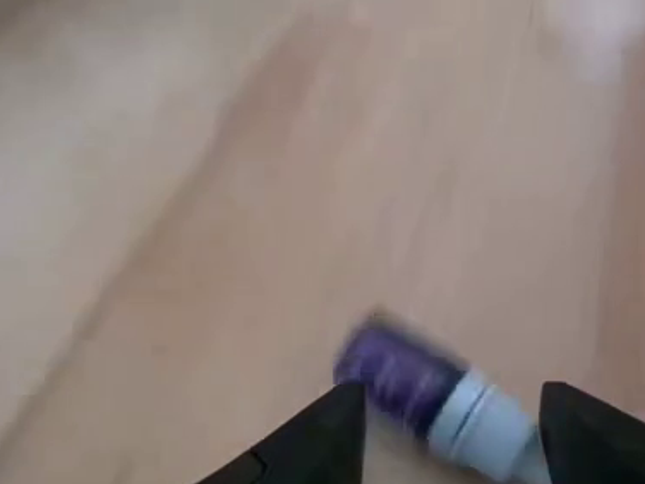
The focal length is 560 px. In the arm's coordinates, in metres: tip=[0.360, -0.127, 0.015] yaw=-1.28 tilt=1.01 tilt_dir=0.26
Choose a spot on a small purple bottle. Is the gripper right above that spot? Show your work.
Small purple bottle: pixel (436, 395)
Spot straight below the gripper: (454, 423)
Offset right in the picture ≈ -0.004 m
Offset up in the picture ≈ 0.005 m
Picture right, in the arm's axes = (cos(yaw), sin(yaw)) = (cos(-1.28), sin(-1.28)) = (0.287, -0.958)
Picture up, in the arm's axes = (-sin(yaw), cos(yaw)) = (0.958, 0.287)
Move = offset right * picture right + offset up * picture up = -0.004 * (0.287, -0.958) + 0.005 * (0.958, 0.287) = (0.004, 0.005) m
New position = tip + move = (0.360, -0.127) + (0.004, 0.005) = (0.364, -0.122) m
Distance to move = sqrt(0.004^2 + 0.005^2) = 0.006 m
Lined up (within 0.02 m)? 0.006 < 0.02, so yes
